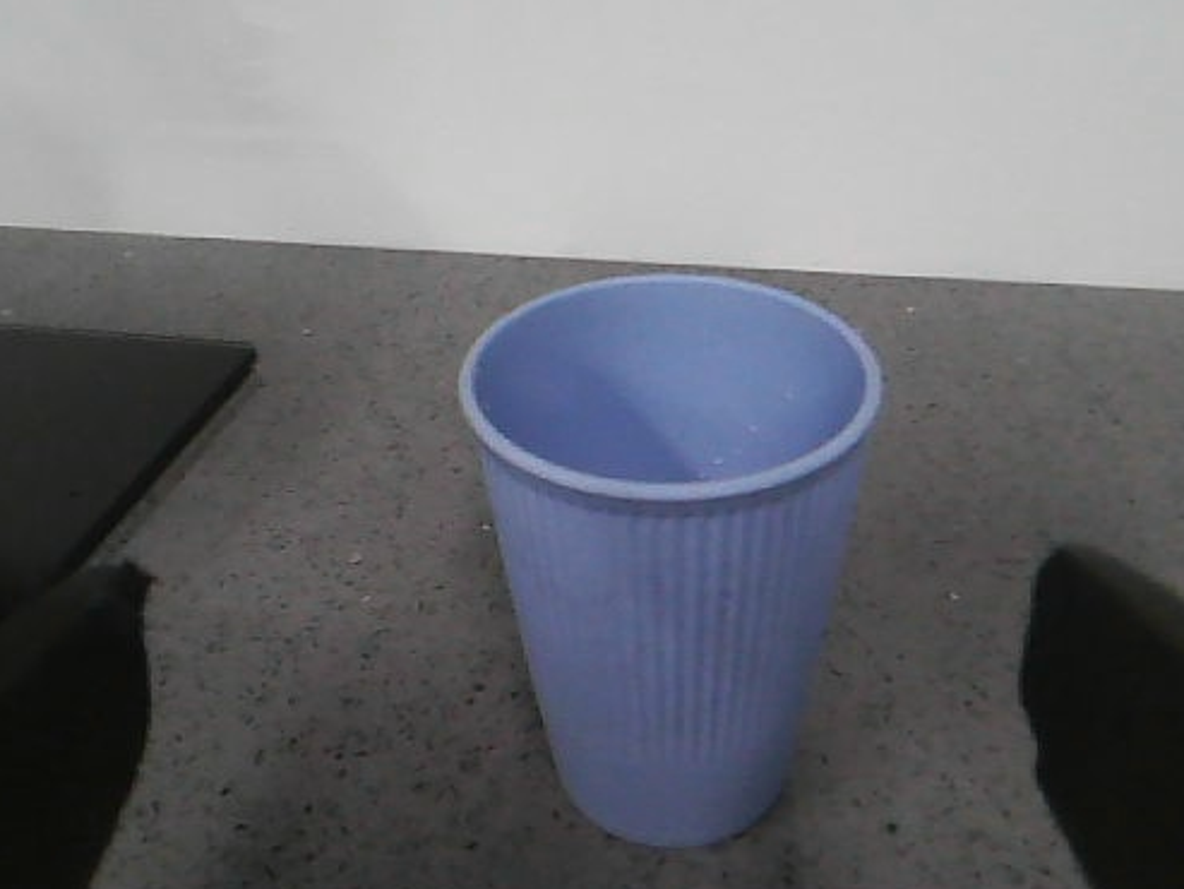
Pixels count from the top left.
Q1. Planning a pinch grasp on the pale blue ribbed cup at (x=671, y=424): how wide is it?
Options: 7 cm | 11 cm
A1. 7 cm

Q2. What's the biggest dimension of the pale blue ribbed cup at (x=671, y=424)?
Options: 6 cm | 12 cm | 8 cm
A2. 12 cm

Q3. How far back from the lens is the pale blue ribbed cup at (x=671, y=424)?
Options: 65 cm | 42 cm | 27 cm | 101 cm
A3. 27 cm

